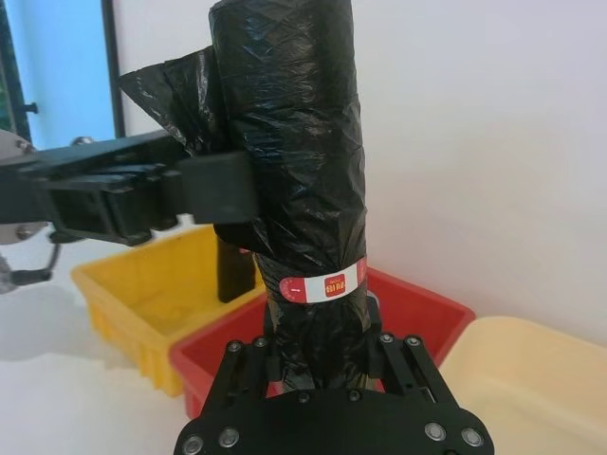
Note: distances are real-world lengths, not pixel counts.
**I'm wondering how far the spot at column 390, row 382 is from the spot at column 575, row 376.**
29.7 cm

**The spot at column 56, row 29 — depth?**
101.7 cm

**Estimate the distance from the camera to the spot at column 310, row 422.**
10.3 cm

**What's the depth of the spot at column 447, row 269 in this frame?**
44.3 cm

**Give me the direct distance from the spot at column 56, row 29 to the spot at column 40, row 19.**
9.9 cm

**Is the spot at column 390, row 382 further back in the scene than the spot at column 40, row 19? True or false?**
False

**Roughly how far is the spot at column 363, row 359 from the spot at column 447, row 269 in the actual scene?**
32.7 cm

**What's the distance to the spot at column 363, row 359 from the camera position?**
15.1 cm

